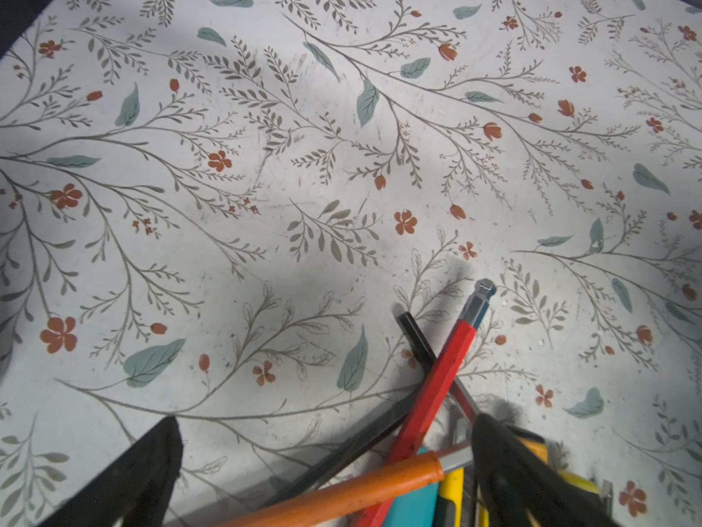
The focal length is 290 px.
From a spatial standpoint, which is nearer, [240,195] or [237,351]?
[237,351]

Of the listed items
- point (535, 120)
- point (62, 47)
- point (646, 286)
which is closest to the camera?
point (62, 47)

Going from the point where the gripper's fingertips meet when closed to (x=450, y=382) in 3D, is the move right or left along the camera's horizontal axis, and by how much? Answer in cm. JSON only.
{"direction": "right", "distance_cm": 6.1}

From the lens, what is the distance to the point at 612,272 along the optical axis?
0.225 meters

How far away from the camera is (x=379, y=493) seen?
13.9 cm

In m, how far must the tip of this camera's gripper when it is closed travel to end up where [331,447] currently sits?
0.078

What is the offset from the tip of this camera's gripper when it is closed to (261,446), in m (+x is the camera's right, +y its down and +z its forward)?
(-0.039, 0.039, 0.059)

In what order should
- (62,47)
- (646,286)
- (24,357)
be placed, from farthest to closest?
(646,286) → (62,47) → (24,357)

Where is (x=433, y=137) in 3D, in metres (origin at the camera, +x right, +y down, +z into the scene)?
(0.060, -0.087, 0.226)

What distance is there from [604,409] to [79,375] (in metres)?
0.302

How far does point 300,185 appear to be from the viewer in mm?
195

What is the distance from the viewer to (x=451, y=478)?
0.521 ft

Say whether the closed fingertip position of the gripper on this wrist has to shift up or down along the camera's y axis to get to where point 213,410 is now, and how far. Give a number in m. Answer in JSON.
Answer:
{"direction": "down", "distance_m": 0.022}

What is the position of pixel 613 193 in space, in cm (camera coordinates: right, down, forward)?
(19.9, -5.0, 24.4)

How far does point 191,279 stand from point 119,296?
3.9cm

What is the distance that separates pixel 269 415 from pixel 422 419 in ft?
0.264

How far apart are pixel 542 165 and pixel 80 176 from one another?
0.318m

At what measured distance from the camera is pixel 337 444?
161 mm

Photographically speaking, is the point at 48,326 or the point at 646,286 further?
the point at 646,286

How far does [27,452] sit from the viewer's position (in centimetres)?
13.0

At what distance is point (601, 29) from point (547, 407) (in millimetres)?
321

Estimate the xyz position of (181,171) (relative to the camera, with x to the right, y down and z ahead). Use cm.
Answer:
(-10.9, -5.5, 18.1)

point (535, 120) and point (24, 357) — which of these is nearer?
point (24, 357)

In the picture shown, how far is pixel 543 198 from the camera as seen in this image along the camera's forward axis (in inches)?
9.07

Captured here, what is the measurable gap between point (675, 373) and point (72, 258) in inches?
14.96

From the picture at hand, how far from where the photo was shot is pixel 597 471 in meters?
0.185

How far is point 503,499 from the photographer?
8.6cm
